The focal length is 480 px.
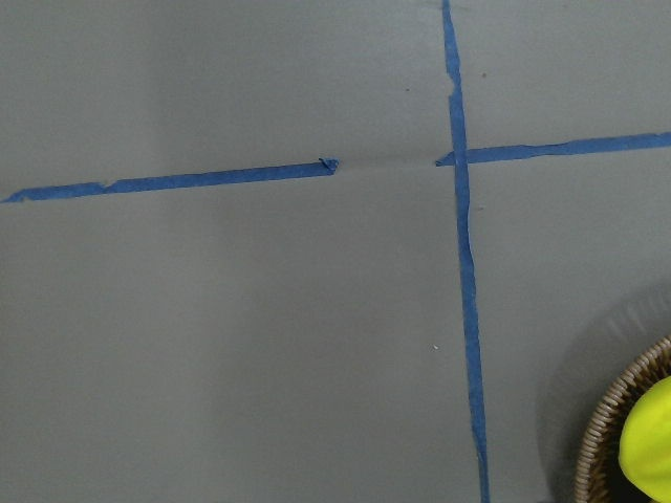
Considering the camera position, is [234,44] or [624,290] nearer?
[624,290]

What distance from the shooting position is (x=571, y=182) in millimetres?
336

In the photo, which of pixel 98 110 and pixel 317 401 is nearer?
pixel 317 401

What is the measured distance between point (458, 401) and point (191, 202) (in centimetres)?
24.1

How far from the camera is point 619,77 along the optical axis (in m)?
0.34

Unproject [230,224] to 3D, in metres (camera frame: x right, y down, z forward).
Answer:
(-0.079, -0.019, 0.359)

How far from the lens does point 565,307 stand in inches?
13.14

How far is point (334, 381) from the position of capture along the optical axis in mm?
348

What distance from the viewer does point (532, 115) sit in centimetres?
34.1

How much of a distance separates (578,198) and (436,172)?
0.10 m

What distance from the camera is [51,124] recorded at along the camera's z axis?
376mm

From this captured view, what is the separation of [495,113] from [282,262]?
185 mm

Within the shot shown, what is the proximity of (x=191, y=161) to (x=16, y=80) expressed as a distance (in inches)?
6.29

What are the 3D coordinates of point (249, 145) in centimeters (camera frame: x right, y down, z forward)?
(-6.5, -7.8, 36.0)

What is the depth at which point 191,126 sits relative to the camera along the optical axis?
14.37 inches

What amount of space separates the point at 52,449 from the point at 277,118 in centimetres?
30.2

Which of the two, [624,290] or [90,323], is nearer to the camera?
[624,290]

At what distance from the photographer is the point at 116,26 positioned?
37.4 cm

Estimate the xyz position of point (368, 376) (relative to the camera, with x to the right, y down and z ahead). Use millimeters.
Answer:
(23, 91, 346)

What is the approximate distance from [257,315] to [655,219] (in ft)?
0.94

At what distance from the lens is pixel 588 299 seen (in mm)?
332
